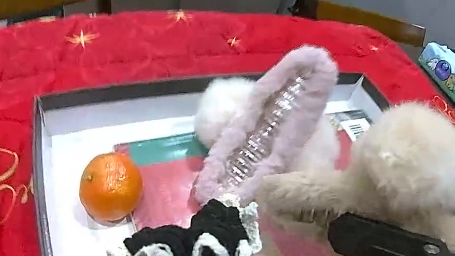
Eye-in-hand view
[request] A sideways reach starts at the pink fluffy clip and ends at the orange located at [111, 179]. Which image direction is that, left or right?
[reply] left
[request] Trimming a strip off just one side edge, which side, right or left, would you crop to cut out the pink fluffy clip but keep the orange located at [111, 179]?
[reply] right
